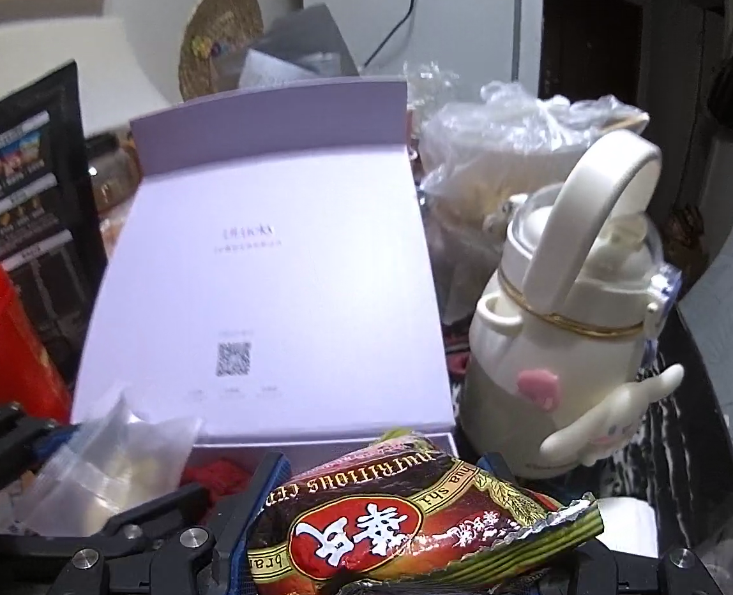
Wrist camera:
> Pick the farther one: the spot at 54,364 or the loop handle at 571,231.
Between the spot at 54,364 and the loop handle at 571,231, the more distant from the lens is the spot at 54,364.
> Which of the spot at 151,530 and the spot at 73,385 is at the front, depth-wise?
Of the two, the spot at 151,530 and the spot at 73,385, the one nearest the camera is the spot at 151,530.
> What is the depth value of the spot at 154,70?
Looking through the camera, the spot at 154,70 is about 0.500 m away.
> Please identify which of the spot at 127,462 and the spot at 142,257 is nearest the camera.
Of the spot at 127,462 and the spot at 142,257, the lower depth value goes to the spot at 127,462.
> How far is the spot at 661,446 from where the picture was taken?
Looking through the camera, the spot at 661,446 is about 0.217 m away.
